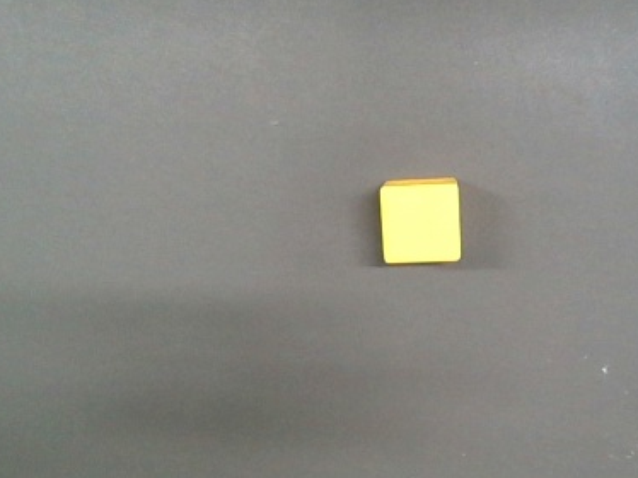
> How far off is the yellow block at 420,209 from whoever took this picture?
The depth is 16.5 in.
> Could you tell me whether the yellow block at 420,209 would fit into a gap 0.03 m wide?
No.
